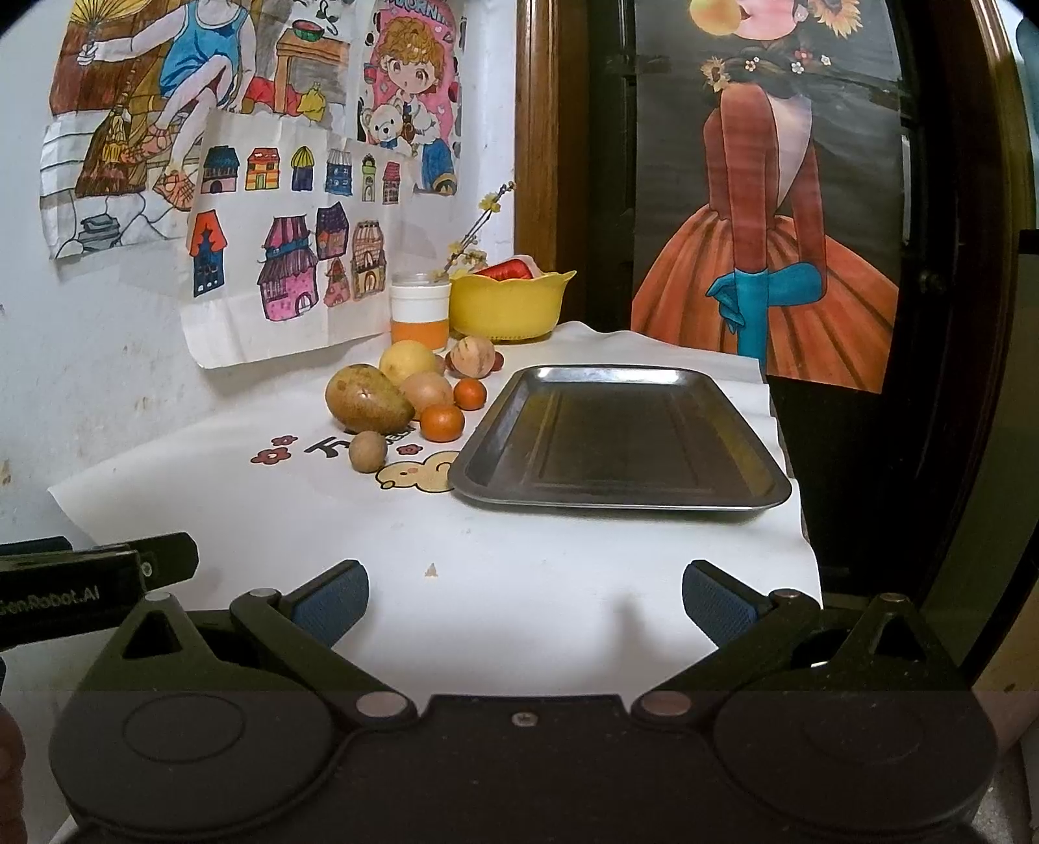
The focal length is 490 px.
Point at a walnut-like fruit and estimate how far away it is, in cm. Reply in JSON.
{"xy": [368, 452], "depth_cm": 30.3}
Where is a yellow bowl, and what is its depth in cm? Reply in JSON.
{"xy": [510, 306], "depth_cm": 65.2}
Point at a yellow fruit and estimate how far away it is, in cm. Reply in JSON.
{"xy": [410, 361], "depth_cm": 43.1}
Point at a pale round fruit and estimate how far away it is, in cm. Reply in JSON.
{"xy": [426, 391], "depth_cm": 39.2}
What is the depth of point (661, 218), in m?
0.900
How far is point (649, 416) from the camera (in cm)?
41.7
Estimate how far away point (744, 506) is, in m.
0.241
